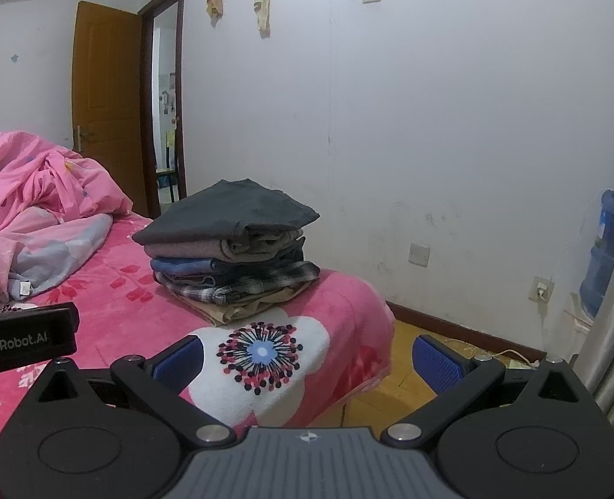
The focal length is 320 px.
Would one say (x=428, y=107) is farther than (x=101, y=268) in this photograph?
Yes

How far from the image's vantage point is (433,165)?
112.3cm

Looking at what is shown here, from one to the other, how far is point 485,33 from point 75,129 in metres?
2.56

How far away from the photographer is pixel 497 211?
1.02m

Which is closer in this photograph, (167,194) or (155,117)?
(155,117)

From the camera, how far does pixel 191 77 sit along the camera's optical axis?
182.1 cm

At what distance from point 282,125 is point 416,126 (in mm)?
671

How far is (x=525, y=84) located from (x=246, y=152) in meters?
1.40

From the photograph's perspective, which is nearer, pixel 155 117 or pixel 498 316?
pixel 498 316

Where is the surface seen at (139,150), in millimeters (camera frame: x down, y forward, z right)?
(-908, 2597, -1508)

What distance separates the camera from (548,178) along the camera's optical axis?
33.94 inches

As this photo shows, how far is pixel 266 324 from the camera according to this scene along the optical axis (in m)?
0.51

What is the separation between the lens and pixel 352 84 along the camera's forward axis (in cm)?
121.2

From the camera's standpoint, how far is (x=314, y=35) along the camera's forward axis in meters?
1.22

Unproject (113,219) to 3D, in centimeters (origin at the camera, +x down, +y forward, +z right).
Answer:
(-11.7, 107.8, -72.5)

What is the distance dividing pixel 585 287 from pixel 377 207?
2.845 feet

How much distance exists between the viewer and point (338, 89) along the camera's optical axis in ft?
4.13
